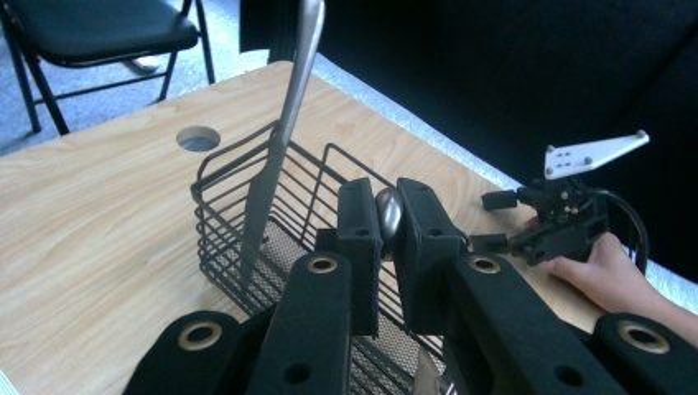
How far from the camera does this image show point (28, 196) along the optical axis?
324mm

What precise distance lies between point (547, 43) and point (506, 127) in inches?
11.09

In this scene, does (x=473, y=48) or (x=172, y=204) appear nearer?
(x=172, y=204)

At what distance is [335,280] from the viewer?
2.63 inches

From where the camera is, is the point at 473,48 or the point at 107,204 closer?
the point at 107,204

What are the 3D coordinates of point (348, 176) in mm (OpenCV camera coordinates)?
(-1, -26, 447)

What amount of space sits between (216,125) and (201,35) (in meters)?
0.696

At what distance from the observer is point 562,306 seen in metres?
0.380

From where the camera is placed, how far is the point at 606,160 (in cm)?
32.5

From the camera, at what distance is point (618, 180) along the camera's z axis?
108.3cm

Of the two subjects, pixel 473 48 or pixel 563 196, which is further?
pixel 473 48

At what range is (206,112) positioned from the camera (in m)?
0.464

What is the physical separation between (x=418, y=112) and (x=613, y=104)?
624 mm

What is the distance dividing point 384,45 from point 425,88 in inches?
8.95

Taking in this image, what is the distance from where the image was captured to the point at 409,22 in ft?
4.095

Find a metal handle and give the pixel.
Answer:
(389, 213)

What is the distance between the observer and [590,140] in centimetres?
108.0

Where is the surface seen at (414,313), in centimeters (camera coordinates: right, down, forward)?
(1.5, 2.7, 8.3)
